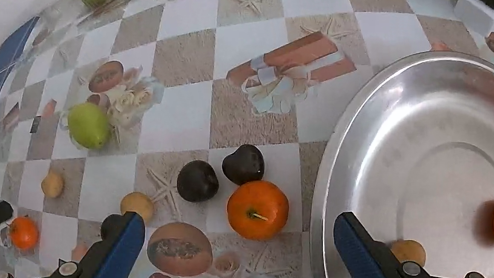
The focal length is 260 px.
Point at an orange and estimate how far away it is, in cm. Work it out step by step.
Location: (258, 207)
Opposite edges: (236, 231), (279, 189)
Size in the image = √((279 - 236)² + (231 - 189)²) = 60 px
Actual size ≈ 3.5 cm
Depth = focal length × actual size / size in the image = 260 × 3.5 / 60 = 15.2 cm
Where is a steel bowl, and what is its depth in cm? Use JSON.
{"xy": [424, 153], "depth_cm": 15.1}
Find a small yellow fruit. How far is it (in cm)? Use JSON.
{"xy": [135, 201], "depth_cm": 17.5}
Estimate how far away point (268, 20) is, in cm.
22.3
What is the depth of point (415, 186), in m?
0.15
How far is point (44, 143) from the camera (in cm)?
25.6
